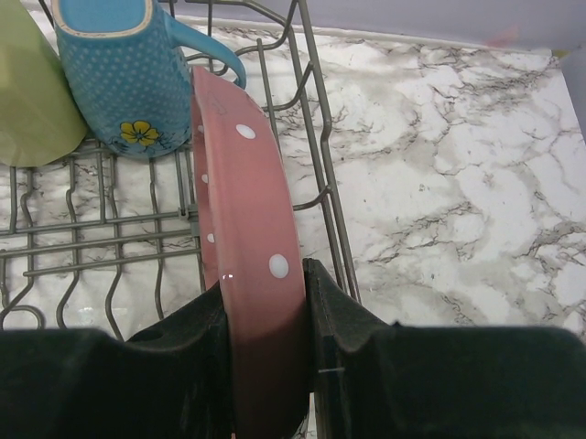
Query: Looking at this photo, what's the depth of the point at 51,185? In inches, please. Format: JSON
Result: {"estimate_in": 10.6}
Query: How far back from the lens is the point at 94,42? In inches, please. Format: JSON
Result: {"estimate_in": 7.4}
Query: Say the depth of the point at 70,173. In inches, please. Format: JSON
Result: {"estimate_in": 10.8}
